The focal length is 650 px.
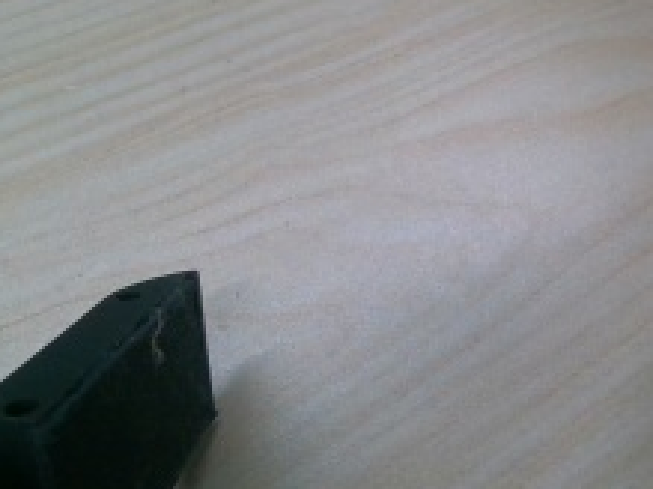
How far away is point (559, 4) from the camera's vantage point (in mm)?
138

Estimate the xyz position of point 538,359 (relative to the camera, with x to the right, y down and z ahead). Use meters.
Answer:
(0.034, 0.018, 0.099)

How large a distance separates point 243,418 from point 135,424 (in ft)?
0.092

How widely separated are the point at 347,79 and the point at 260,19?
27 mm

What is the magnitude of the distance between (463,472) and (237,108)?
82 millimetres

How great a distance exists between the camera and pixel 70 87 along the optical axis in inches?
5.62

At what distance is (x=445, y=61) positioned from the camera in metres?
0.134

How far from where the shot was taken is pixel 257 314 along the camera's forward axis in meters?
0.110

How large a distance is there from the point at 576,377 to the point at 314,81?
0.256 feet

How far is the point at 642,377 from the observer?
0.094 m

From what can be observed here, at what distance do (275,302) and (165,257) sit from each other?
22mm

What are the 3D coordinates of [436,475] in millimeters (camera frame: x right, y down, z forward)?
(16, 34, 92)

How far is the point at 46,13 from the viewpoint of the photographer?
156mm

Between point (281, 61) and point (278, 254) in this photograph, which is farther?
point (281, 61)

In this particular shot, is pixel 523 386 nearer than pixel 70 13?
Yes

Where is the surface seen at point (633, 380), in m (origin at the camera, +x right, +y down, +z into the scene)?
(0.048, 0.021, 0.094)

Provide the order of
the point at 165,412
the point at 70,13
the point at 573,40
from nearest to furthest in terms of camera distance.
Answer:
the point at 165,412 < the point at 573,40 < the point at 70,13

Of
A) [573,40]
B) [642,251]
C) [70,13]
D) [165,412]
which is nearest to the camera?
[165,412]

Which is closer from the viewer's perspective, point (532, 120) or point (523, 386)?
point (523, 386)

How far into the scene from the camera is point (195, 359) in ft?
0.294

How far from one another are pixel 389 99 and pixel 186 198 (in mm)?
43

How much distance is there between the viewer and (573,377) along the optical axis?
0.096m

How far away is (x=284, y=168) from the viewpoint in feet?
0.410
